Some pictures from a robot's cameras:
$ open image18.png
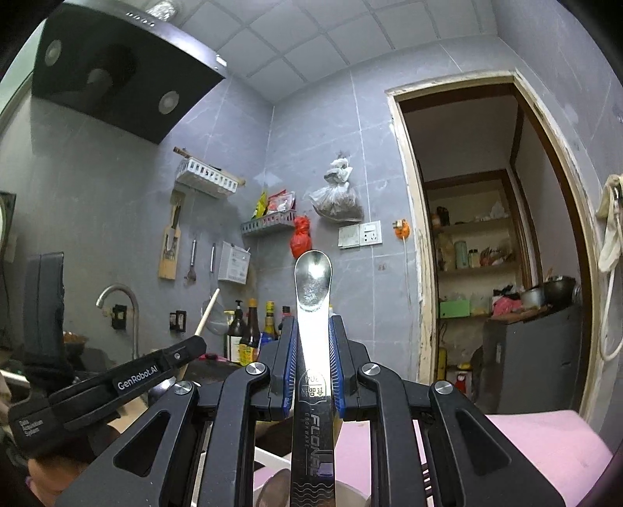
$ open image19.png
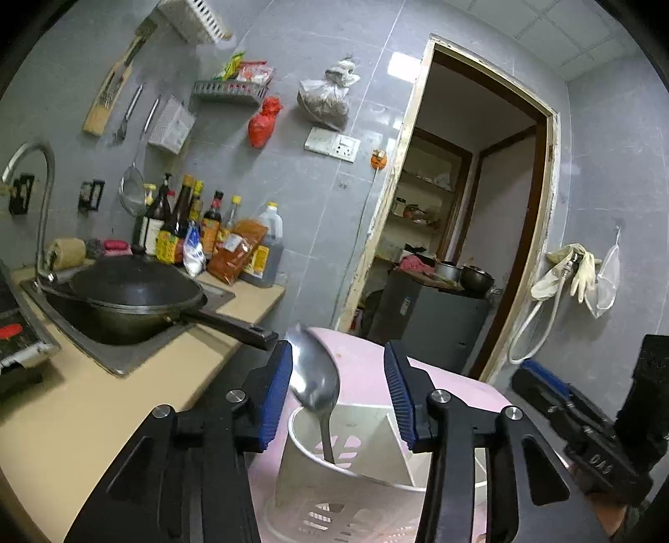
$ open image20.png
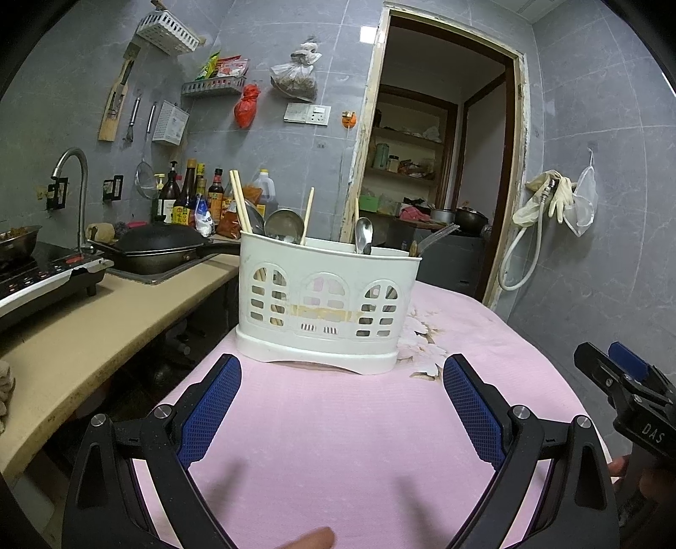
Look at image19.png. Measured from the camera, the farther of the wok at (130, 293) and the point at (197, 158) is the point at (197, 158).
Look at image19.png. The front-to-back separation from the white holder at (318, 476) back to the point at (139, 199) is 0.490 meters.
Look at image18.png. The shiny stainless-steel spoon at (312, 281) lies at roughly 0.137 meters from the camera.
